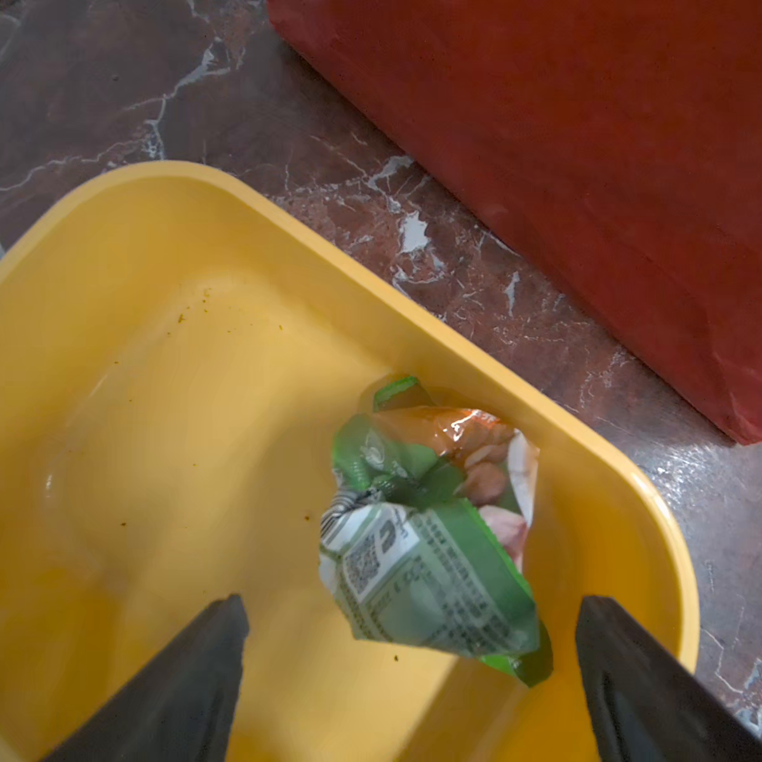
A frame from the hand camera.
Q1. The green packet — how wide is it in reality? [cm] Return JSON.
A1. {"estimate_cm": 5.9}

Q2. How far into the scene is the green packet, counting from the camera? [cm] Return JSON.
A2. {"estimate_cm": 10.6}

Q3. how far away is the yellow tray located at column 87, row 472 from the camera in this shot
[cm] Return JSON.
A3. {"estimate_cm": 18.3}

